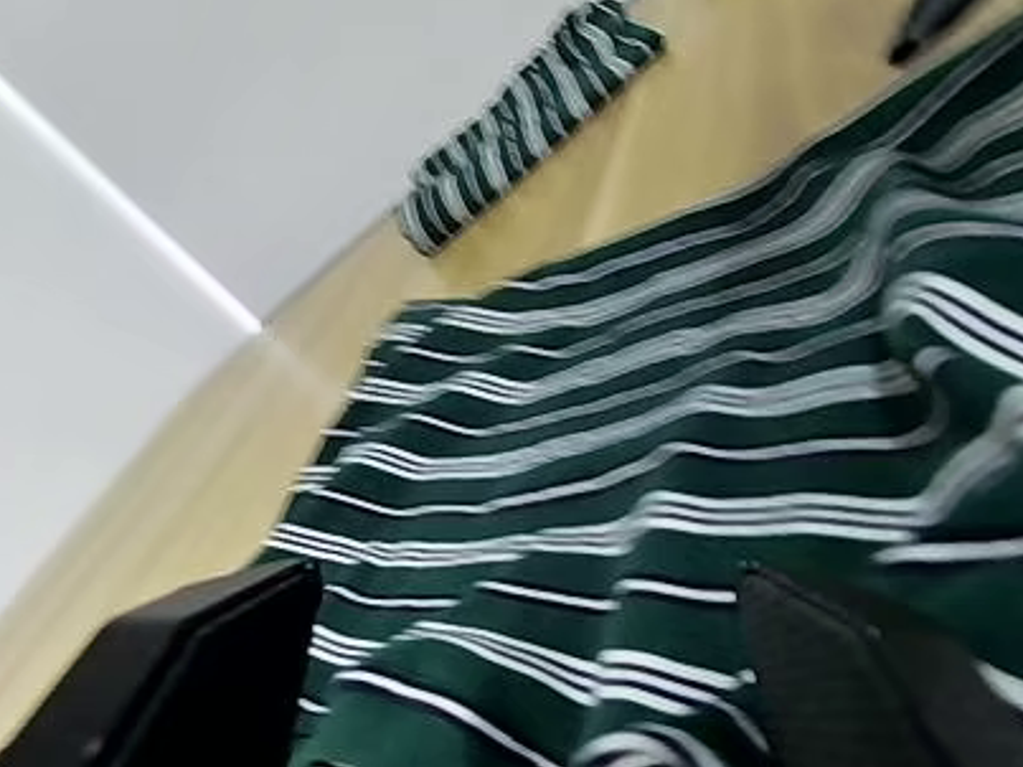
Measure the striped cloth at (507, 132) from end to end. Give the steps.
True span ≈ 21.0 cm
Edge pixels: (404, 230), (629, 18)
Span in pixels = √((629 − 404)² + (230 − 18)²) = 309 px
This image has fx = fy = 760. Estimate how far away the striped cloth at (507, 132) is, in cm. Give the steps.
Distance = focal length × true span / span in pixels = 760 × 21.0 / 309 = 51.7 cm
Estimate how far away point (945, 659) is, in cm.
6.7
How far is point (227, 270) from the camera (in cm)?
93.1
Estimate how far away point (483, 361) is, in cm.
33.5
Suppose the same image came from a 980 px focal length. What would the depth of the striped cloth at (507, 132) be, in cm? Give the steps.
Distance = focal length × true span / span in pixels = 980 × 21.0 / 309 = 66.6 cm
